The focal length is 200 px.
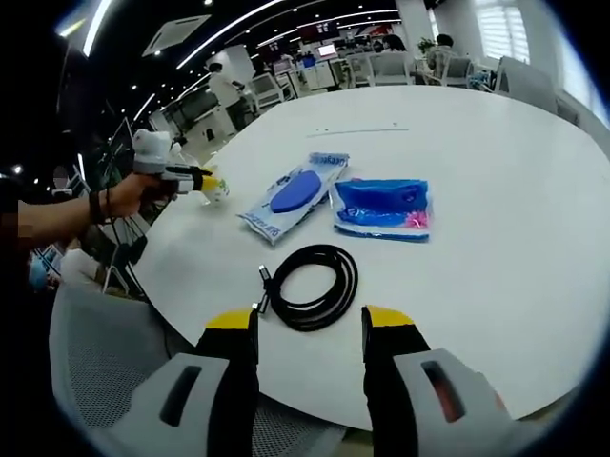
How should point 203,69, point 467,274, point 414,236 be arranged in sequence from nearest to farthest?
point 467,274
point 414,236
point 203,69

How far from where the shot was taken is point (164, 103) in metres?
4.005

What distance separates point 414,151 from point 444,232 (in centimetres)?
20.9

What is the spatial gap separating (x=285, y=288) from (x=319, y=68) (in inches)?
192.41

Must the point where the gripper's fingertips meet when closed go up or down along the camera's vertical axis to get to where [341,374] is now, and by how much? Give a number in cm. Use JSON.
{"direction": "down", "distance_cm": 8.8}

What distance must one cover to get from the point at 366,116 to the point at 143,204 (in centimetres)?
62.0

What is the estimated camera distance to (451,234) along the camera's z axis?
210mm

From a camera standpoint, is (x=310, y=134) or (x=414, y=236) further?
(x=310, y=134)

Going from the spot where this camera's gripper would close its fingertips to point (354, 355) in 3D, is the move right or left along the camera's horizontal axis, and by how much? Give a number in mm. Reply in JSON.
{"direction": "right", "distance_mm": 33}

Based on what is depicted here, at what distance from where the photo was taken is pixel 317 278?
0.783ft

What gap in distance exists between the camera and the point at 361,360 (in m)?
0.158

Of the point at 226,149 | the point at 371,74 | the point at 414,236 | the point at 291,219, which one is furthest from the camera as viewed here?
the point at 371,74

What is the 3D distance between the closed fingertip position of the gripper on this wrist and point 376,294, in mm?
98

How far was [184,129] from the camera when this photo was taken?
440.1 centimetres

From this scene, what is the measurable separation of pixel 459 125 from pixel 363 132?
278mm

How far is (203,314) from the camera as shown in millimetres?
250

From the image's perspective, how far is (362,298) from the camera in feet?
0.666

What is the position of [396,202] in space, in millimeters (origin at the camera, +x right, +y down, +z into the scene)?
(119, -32, 251)

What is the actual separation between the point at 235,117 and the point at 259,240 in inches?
144.38

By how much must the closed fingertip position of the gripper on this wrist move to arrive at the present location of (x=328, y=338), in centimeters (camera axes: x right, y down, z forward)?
(0.9, 6.1, 5.7)

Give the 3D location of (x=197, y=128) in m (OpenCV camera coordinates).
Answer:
(-2.977, -2.649, 4.386)

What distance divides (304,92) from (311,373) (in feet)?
16.059

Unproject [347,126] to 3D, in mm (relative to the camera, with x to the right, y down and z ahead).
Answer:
(111, -285, 517)

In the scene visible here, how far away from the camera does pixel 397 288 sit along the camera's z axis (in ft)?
0.644

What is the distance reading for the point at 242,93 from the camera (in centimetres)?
285.7

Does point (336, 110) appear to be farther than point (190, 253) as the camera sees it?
Yes

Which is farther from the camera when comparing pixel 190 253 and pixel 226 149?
pixel 226 149
